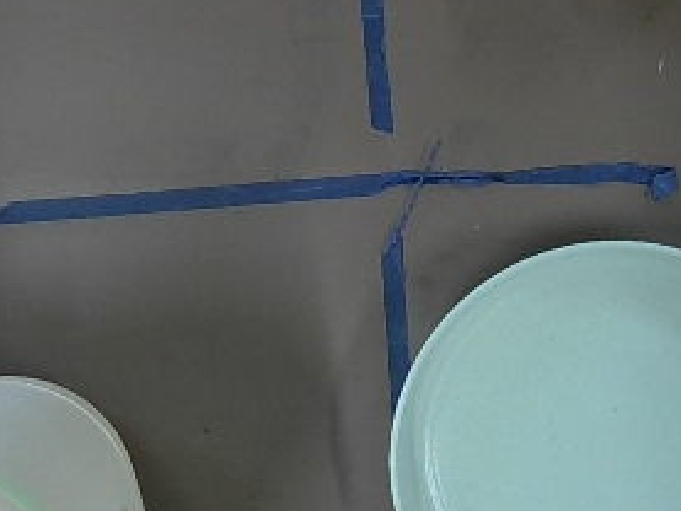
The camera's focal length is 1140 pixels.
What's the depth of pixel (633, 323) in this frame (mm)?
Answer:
about 515mm
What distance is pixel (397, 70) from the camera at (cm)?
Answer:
about 50.8cm
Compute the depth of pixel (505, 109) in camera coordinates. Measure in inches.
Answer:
about 20.1in
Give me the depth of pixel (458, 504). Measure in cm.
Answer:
about 52.7cm
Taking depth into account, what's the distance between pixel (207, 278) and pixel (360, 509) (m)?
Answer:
about 0.130m
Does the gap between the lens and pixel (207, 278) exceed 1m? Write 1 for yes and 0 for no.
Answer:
0
